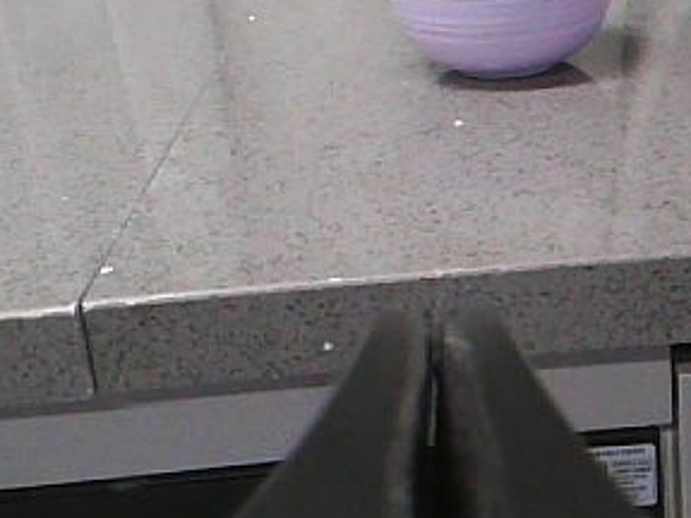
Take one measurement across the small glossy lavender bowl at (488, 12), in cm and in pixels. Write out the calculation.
Actual size ≈ 11.4 cm
Edge pixels: (400, 19), (608, 3)
Apparent size = √((608 − 400)² + (19 − 3)²) = 209 px
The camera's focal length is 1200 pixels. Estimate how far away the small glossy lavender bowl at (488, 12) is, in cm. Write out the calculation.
Depth = focal length × actual size / apparent size = 1200 × 11.4 / 209 = 65.5 cm
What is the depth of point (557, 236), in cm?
48.2
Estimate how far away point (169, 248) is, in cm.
50.4
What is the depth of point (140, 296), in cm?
46.3
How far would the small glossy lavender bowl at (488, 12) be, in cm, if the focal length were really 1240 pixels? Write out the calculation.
Depth = focal length × actual size / apparent size = 1240 × 11.4 / 209 = 67.6 cm
